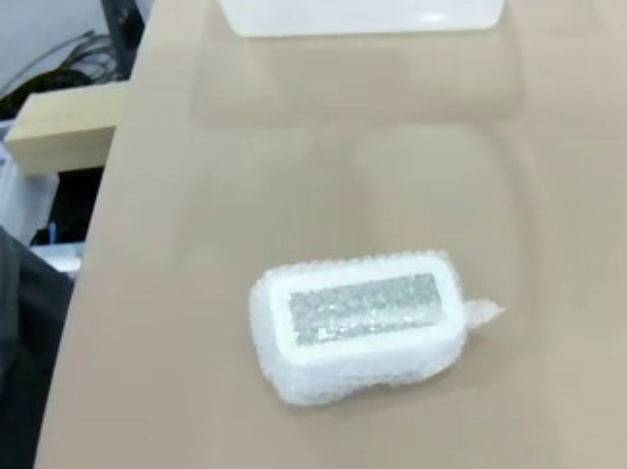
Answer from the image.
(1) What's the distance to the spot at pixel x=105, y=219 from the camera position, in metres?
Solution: 0.640
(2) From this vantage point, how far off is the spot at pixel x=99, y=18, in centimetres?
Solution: 231.5
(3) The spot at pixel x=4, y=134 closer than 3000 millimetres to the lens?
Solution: yes
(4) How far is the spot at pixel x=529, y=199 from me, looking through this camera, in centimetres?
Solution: 60.0
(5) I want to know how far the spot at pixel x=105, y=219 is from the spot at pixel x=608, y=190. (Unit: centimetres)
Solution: 46.4
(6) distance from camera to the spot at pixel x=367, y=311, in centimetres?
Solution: 48.8
